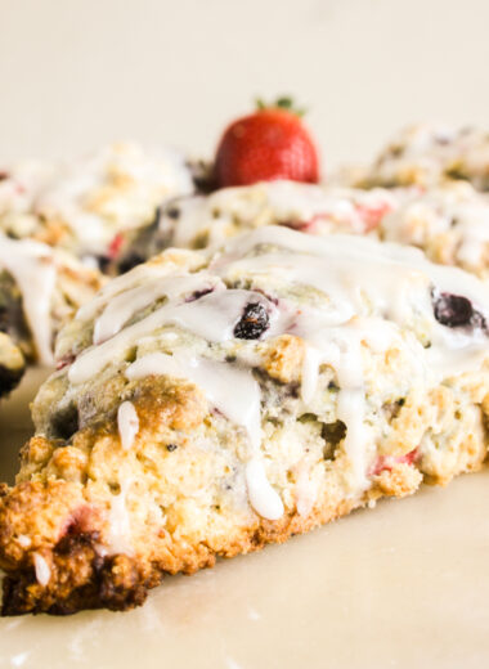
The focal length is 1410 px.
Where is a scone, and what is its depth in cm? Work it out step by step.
Pixel: (259, 214)
Endpoints: (122, 255), (395, 196)
Span in pixels = √((395 − 122)² + (255 − 196)²) = 279 px
Actual span ≈ 7.8 cm
Depth = focal length × actual span / span in pixels = 1410 × 7.8 / 279 = 39.4 cm
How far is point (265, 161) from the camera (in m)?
0.417
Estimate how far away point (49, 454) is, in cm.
29.1
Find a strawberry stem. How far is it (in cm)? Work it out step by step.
Pixel: (281, 104)
Endpoints: (256, 102), (305, 109)
Span in pixels = √((305 − 256)² + (109 − 102)²) = 49 px
Actual span ≈ 1.5 cm
Depth = focal length × actual span / span in pixels = 1410 × 1.5 / 49 = 43.2 cm
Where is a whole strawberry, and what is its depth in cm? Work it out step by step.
Pixel: (267, 148)
Endpoints: (215, 161), (310, 137)
Span in pixels = √((310 − 215)² + (161 − 137)²) = 98 px
Actual span ≈ 2.9 cm
Depth = focal length × actual span / span in pixels = 1410 × 2.9 / 98 = 41.7 cm
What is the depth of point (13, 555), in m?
0.277
